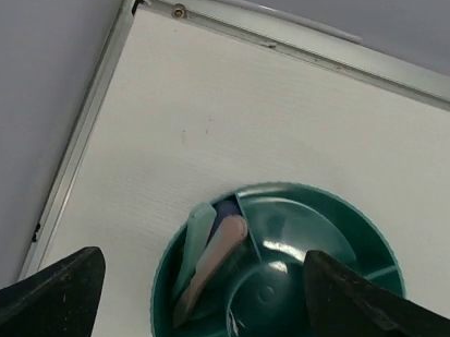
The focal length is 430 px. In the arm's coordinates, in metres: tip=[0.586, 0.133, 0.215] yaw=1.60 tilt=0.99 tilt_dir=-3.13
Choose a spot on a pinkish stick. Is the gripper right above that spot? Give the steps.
Pinkish stick: pixel (216, 256)
Going straight down, the gripper lands at: (206, 256)
Error right in the picture ~ 0.006 m
Error up in the picture ~ -0.001 m
Picture right, in the arm's axes = (cos(yaw), sin(yaw)) = (cos(1.60), sin(1.60)) = (-0.029, 1.000)
Picture up, in the arm's axes = (-sin(yaw), cos(yaw)) = (-1.000, -0.029)
Move = error right * picture right + error up * picture up = 0.006 * (-0.029, 1.000) + (-0.001) * (-1.000, -0.029) = (0.001, 0.006) m
New position = tip + move = (0.586, 0.133) + (0.001, 0.006) = (0.587, 0.139) m
Length of the move = sqrt(0.001**2 + 0.006**2) = 0.006 m
Lined up (within 0.02 m)? 0.006 < 0.02, so yes
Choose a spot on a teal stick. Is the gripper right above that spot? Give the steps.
Teal stick: pixel (193, 251)
Going straight down, the gripper lands at: (206, 256)
Error right in the picture ~ -0.008 m
Error up in the picture ~ 0.002 m
Picture right, in the arm's axes = (cos(yaw), sin(yaw)) = (cos(1.60), sin(1.60)) = (-0.029, 1.000)
Picture up, in the arm's axes = (-sin(yaw), cos(yaw)) = (-1.000, -0.029)
Move = error right * picture right + error up * picture up = -0.008 * (-0.029, 1.000) + 0.002 * (-1.000, -0.029) = (-0.002, -0.008) m
New position = tip + move = (0.586, 0.133) + (-0.002, -0.008) = (0.584, 0.125) m
Length of the move = sqrt((-0.002)**2 + (-0.008)**2) = 0.008 m
Lined up (within 0.02 m)? 0.008 < 0.02, so yes
